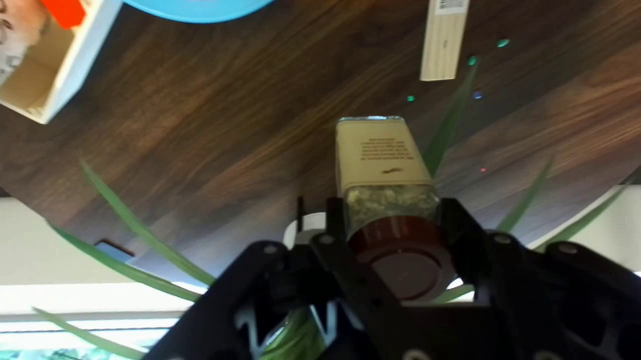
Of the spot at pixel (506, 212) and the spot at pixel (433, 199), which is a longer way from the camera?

spot at pixel (506, 212)

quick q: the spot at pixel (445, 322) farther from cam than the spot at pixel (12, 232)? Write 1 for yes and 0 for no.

0

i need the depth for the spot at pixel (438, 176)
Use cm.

43.8

